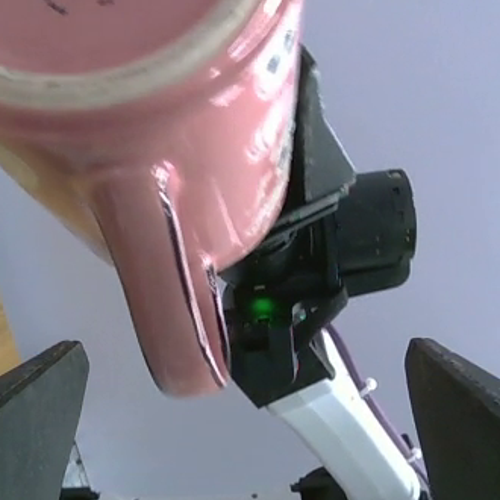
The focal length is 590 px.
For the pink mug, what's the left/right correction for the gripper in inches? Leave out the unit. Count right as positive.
-0.9
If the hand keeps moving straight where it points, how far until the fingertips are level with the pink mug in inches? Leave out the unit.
0.6
